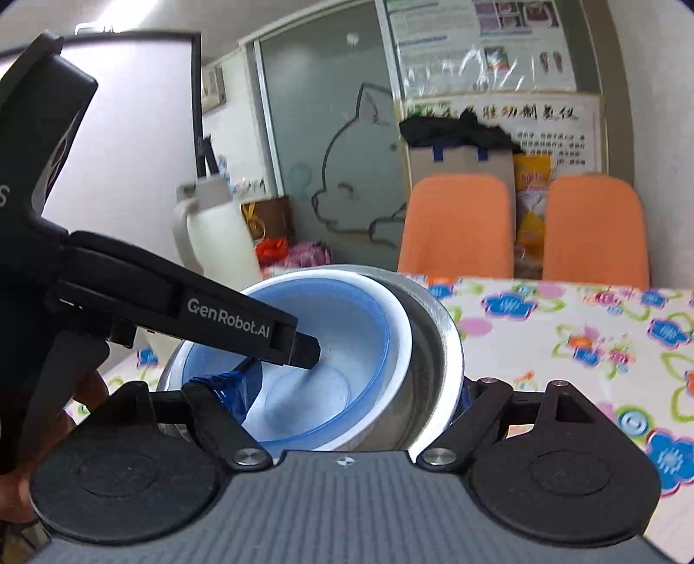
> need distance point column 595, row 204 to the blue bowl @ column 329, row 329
0.999 meters
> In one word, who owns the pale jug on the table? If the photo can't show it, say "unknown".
Unknown
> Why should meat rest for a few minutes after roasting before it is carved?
Resting helps the meat keep more of its juices when it is cut.
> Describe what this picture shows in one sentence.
A black gripper is in front of nested bowls on a table with a flowery cover, with two orange chairs and a glass panel with a cat drawing behind.
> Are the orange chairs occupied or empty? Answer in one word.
Empty
